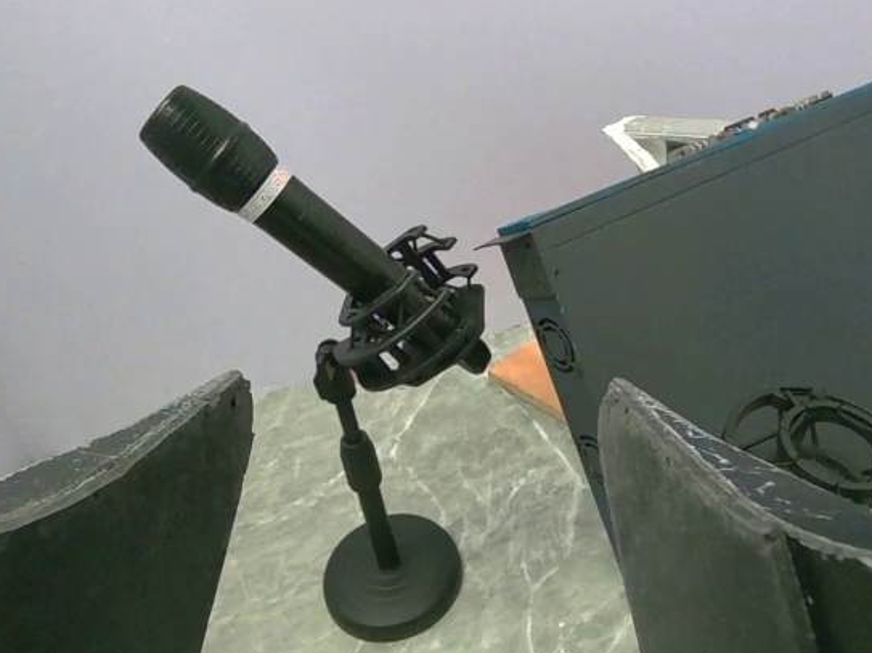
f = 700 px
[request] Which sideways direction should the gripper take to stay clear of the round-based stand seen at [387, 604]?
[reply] Right.
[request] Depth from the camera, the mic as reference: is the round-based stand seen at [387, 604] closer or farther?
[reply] Farther.
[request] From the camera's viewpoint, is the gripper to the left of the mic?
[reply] Nope.
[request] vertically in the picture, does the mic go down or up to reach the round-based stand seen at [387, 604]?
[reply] Down.
